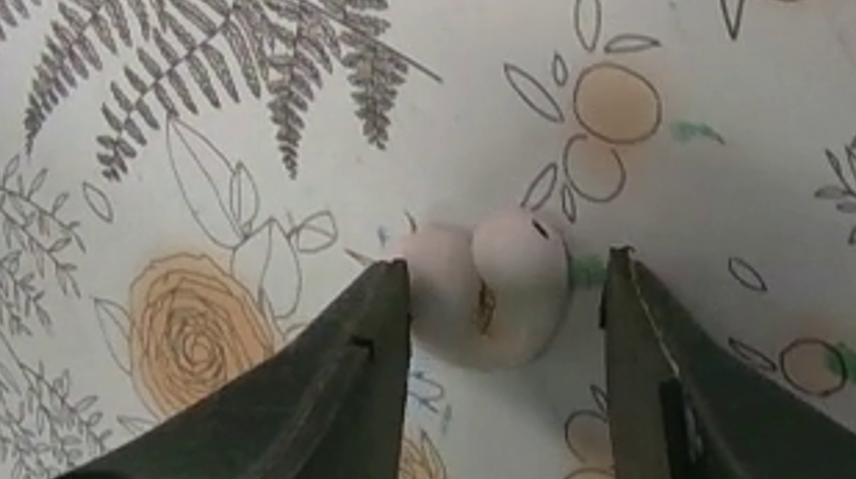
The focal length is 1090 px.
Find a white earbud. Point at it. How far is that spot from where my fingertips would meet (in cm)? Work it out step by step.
Where the fingertips would meet: pixel (508, 288), depth ≈ 14.9 cm
White earbud: pixel (491, 286), depth ≈ 16.1 cm
Forward = object depth - fingertip depth = 16.1 - 14.9 = 1.2 cm
Right of the fingertips ≈ -0.3 cm
Down from the fingertips ≈ 0.1 cm
Distance = √(forward² + right² + down²) = √(1.2² + (-0.3)² + 0.1²) = 1.2 cm
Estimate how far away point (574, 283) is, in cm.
15.7
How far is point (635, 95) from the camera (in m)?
0.146
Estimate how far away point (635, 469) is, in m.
0.113
